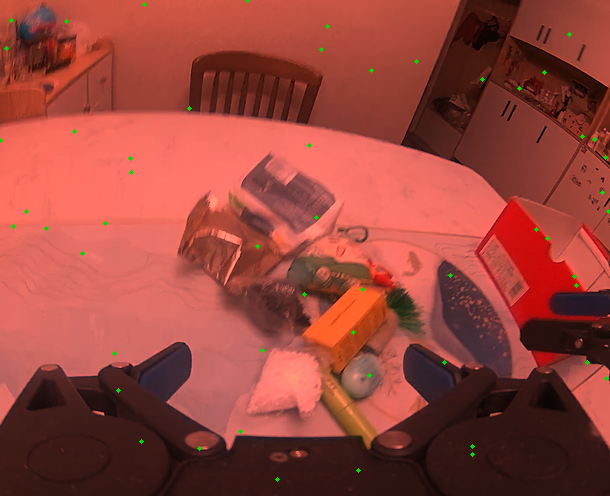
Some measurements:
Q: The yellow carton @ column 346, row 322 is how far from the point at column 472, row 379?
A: It comes to 165 mm.
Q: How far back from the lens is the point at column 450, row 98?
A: Somewhere near 2672 mm.
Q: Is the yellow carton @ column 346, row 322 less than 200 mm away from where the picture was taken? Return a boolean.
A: false
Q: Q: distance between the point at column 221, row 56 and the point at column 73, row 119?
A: Around 616 mm.
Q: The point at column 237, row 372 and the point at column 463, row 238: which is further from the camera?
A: Looks like the point at column 463, row 238.
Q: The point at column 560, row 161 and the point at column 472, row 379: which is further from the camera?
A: The point at column 560, row 161 is the more distant one.
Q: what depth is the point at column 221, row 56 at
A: It's 917 mm away.
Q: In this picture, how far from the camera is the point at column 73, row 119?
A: Around 460 mm.
